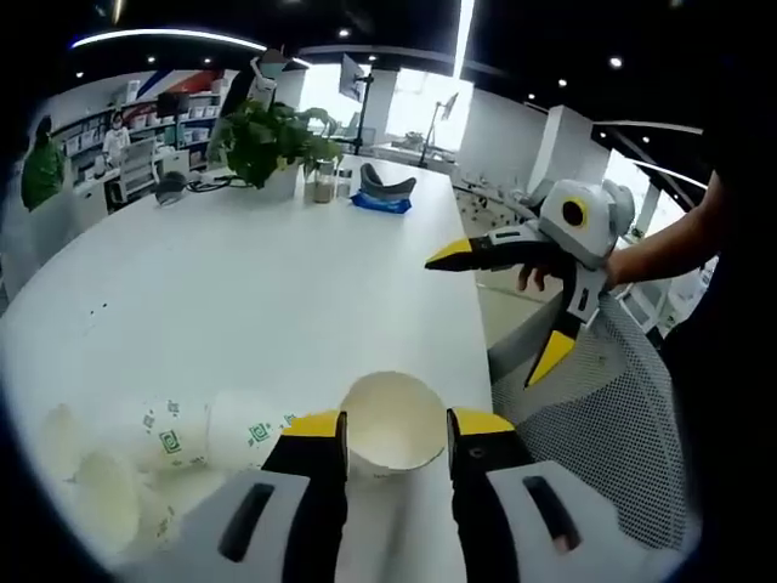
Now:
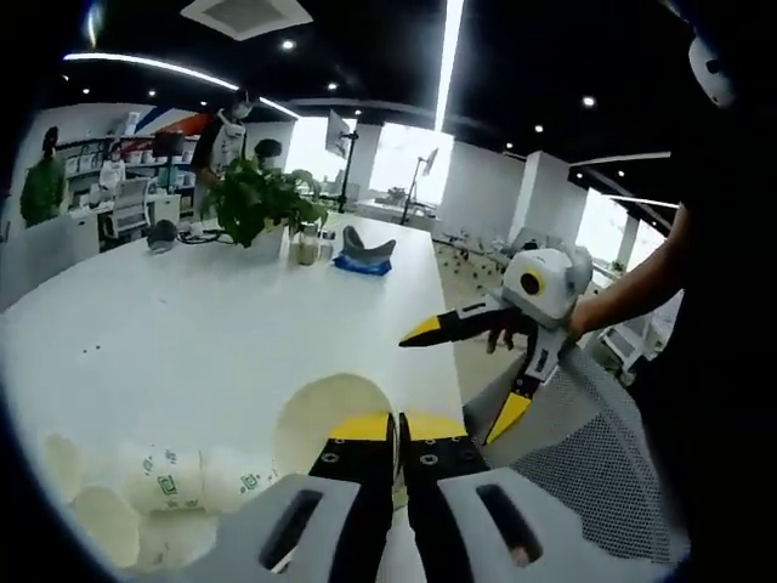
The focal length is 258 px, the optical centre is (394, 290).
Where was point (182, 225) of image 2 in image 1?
[192, 175]
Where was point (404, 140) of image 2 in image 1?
[422, 85]
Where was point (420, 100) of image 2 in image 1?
[438, 45]
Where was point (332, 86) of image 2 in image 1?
[343, 33]
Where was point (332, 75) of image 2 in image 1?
[343, 21]
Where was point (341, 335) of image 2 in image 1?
[360, 271]
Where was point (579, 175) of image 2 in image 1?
[603, 134]
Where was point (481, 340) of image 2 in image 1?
[502, 288]
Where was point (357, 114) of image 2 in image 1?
[371, 60]
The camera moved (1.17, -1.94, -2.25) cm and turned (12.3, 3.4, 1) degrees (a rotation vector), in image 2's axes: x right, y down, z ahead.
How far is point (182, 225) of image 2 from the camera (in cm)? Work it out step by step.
In image 1: (192, 175)
Lens distortion: too large to triangulate
Estimated depth ≈ 77.3 cm
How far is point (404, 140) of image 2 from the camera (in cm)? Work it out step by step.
In image 1: (422, 85)
Lens distortion: too large to triangulate
Estimated depth ≈ 490.8 cm
